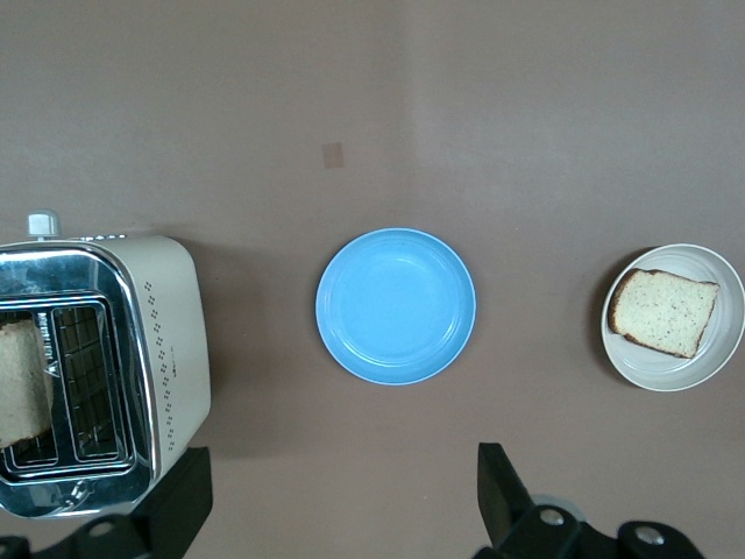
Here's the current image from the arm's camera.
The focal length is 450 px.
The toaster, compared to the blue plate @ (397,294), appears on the left side in the image.
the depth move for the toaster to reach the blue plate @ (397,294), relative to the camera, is farther
